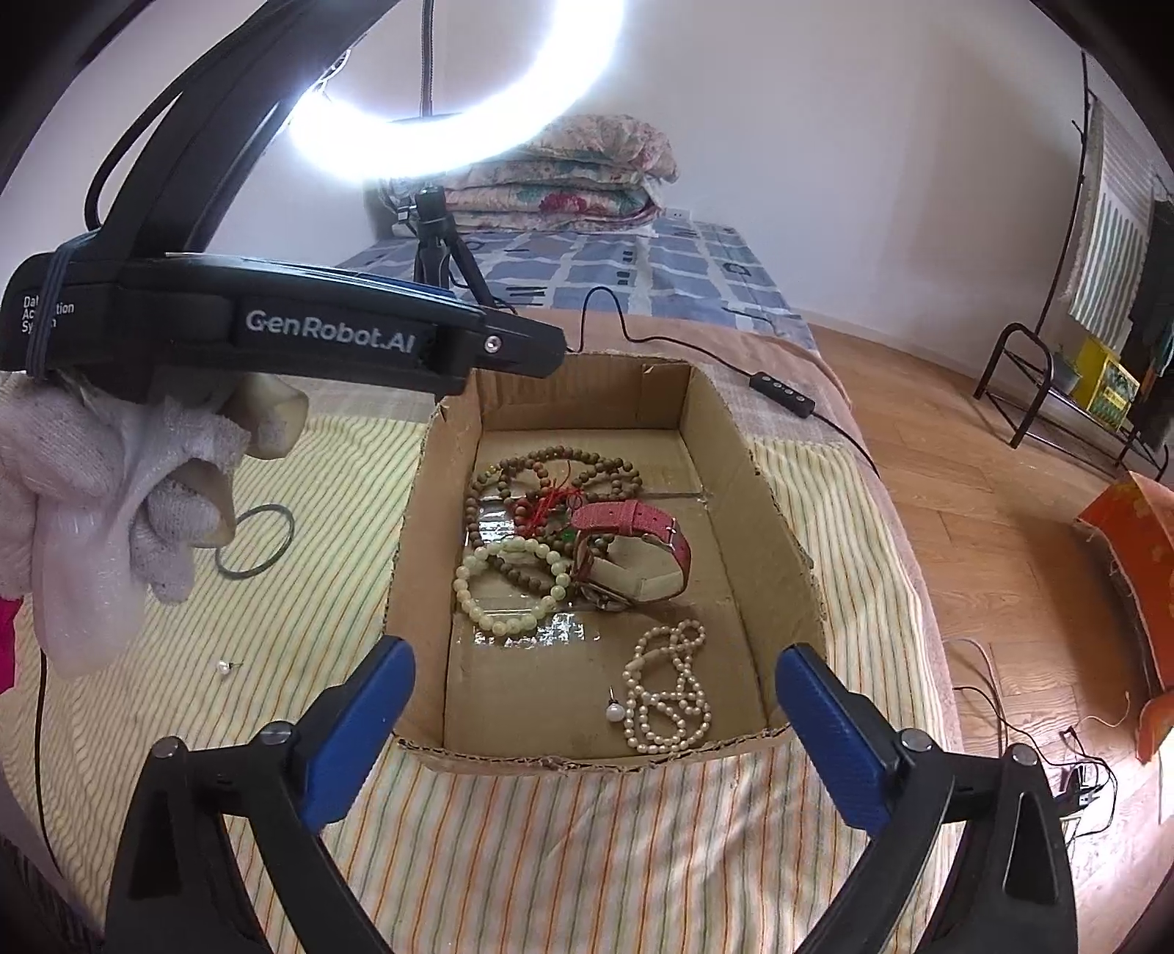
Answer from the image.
What's the minimum gripper opening that fits around the pink-strapped watch at (613, 588), in cm? 5.8 cm, roughly.
Tell me how far into the scene the striped bedspread at (727, 853) sits, measured from the camera. Measure in cm. Close to 15.4 cm.
Judging from the image, how far is the box at (495, 707) from the pink-strapped watch at (613, 588), in cm? Just about 8.5 cm.
Which of these is closer to the viewer: the box at (495, 707) or the pink-strapped watch at (613, 588)? The box is closer.
